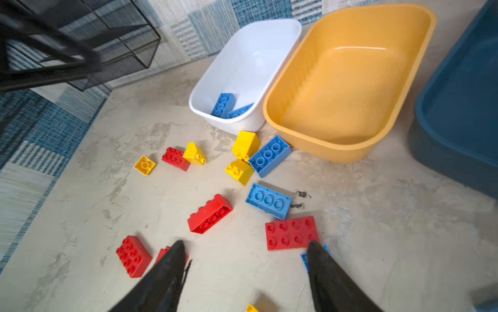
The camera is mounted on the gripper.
The longest measurement of the red lego at x=289, y=234 is around 6.3 cm.
Out of the white container and the blue lego at x=268, y=157, the one further from the camera is the white container.
Between the red lego at x=289, y=234 and the blue brick at x=225, y=103, the nearer to the camera turns out to be the red lego.
